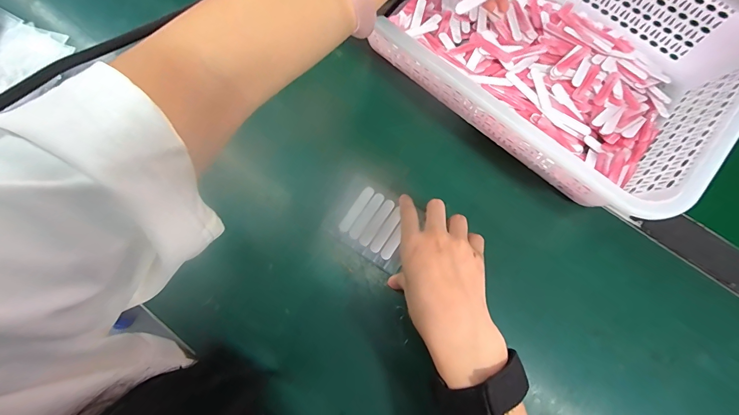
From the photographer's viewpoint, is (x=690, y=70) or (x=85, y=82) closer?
(x=85, y=82)

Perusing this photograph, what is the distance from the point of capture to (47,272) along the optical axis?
0.425 feet

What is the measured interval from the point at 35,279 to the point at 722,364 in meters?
0.497

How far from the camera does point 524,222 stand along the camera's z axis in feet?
1.142

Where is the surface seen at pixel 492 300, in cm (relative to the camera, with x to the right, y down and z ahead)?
(11.9, 9.0, 33.4)

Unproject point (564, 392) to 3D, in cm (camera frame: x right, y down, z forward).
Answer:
(17.3, 16.5, 30.8)

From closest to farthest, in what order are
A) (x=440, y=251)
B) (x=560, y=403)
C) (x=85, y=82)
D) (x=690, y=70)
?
(x=85, y=82) < (x=440, y=251) < (x=560, y=403) < (x=690, y=70)

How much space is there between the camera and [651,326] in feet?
1.060

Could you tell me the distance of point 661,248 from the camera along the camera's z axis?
0.337m

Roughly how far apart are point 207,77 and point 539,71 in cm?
34.7

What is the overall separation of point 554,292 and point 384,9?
0.300m

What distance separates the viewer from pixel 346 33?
22.1cm

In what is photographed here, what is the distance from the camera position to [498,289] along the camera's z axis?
1.103 ft

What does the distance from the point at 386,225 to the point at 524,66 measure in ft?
0.768

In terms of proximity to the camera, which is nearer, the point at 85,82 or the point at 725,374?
the point at 85,82

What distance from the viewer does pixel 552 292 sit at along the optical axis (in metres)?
0.331

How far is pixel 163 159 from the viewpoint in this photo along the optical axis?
0.485ft

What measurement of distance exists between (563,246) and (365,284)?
0.197m

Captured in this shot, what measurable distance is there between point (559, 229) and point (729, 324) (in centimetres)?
17.5

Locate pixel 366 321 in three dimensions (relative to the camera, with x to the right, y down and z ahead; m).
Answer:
(-0.003, 0.107, 0.326)

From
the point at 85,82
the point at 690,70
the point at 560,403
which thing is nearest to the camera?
the point at 85,82

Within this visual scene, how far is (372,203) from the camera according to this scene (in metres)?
0.341
